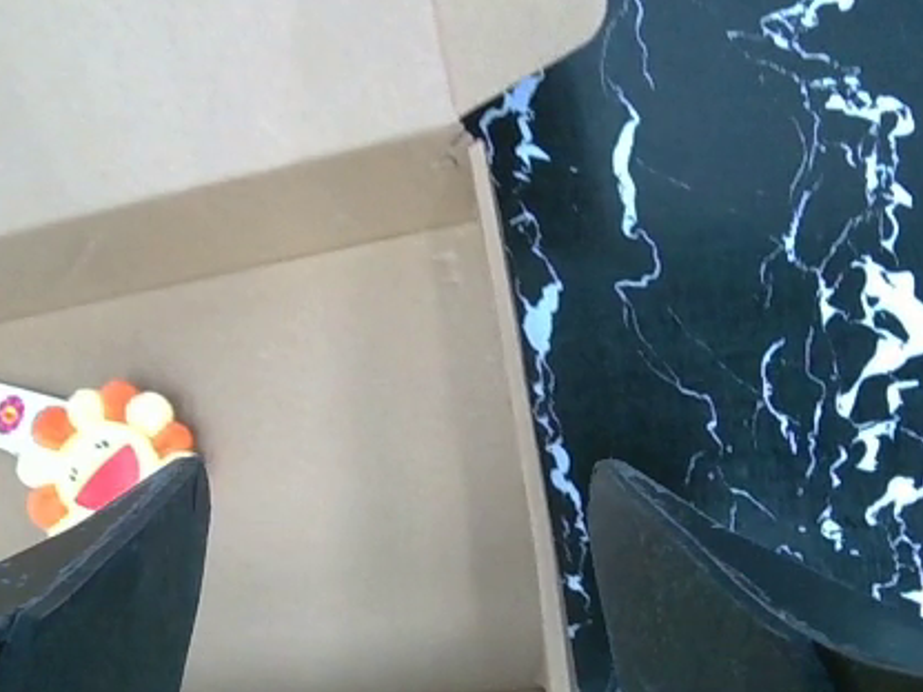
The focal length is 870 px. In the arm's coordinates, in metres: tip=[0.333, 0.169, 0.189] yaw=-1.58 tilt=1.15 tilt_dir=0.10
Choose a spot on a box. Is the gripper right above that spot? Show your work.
Box: pixel (103, 98)
Going straight down, the gripper lands at: (522, 548)
Offset right in the picture ≈ -0.135 m
Offset up in the picture ≈ 0.159 m
Picture right, in the arm's axes = (cos(yaw), sin(yaw)) = (cos(-1.58), sin(-1.58)) = (-0.009, -1.000)
Picture up, in the arm's axes = (-sin(yaw), cos(yaw)) = (1.000, -0.009)
Move = offset right × picture right + offset up × picture up = -0.135 × (-0.009, -1.000) + 0.159 × (1.000, -0.009) = (0.160, 0.134) m
Goal = tip + move = (0.333, 0.169) + (0.160, 0.134) = (0.493, 0.303) m
Length of the move = √(0.160² + 0.134²) = 0.209 m
Lined up (within 0.02 m)? 0.209 ≥ 0.02, so no
